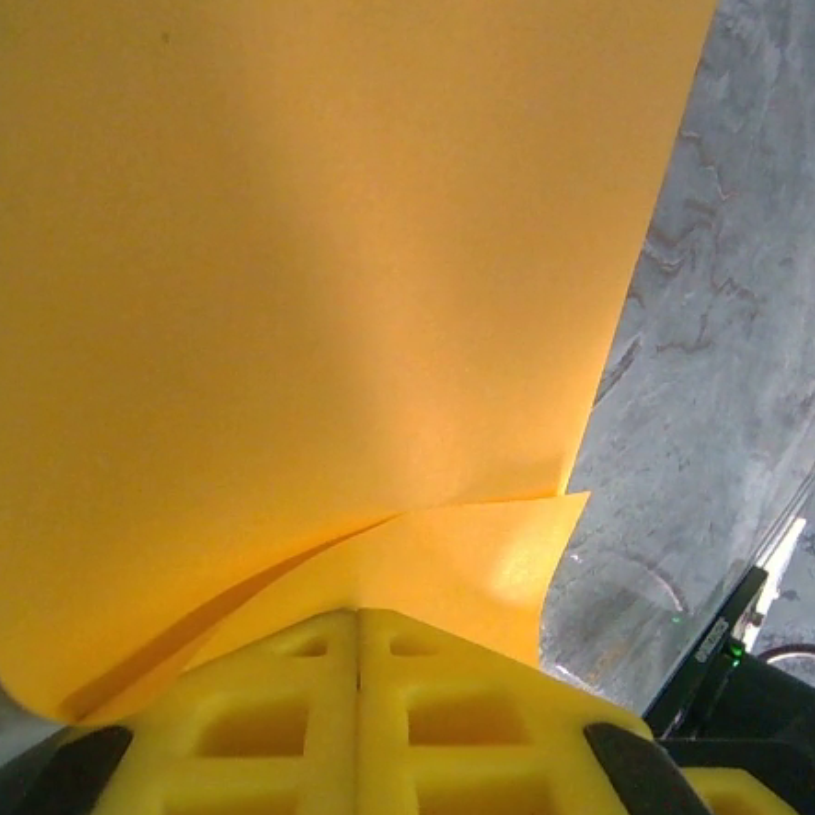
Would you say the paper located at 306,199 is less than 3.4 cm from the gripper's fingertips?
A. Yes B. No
B. No
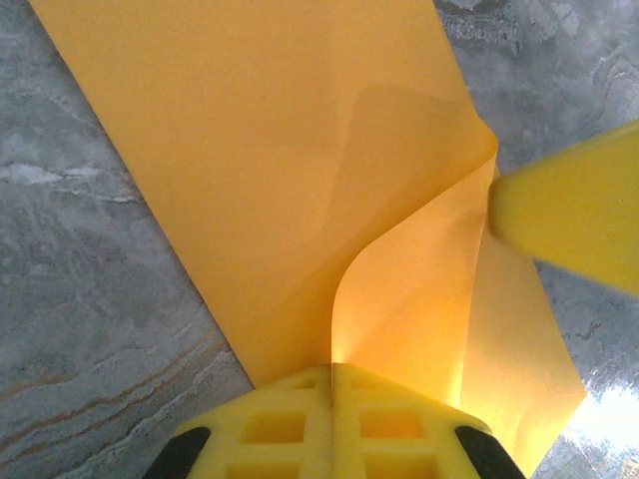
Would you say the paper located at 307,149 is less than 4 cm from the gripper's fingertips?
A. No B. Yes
A. No
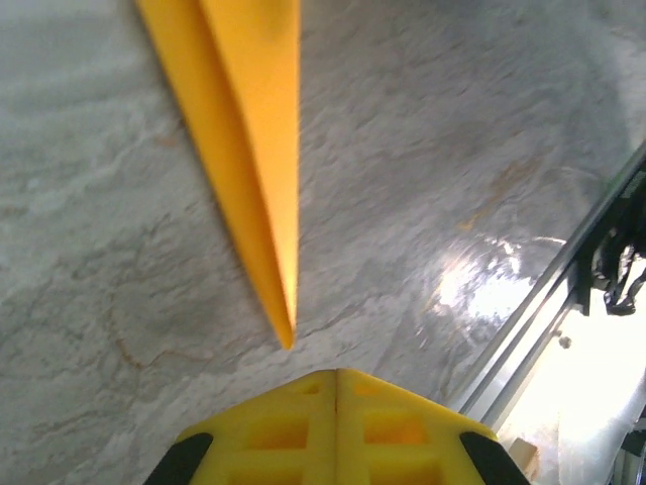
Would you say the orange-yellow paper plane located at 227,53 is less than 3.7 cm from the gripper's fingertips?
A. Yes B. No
B. No
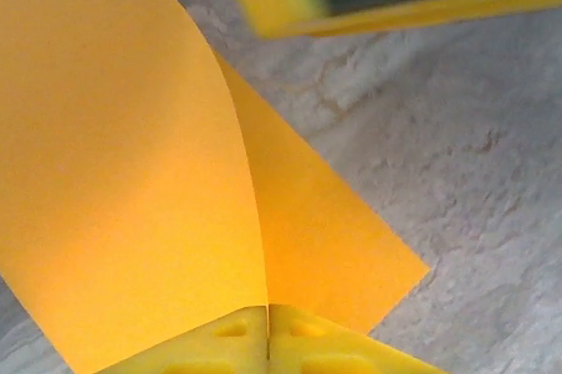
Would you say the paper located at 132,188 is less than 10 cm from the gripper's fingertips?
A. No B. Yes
B. Yes
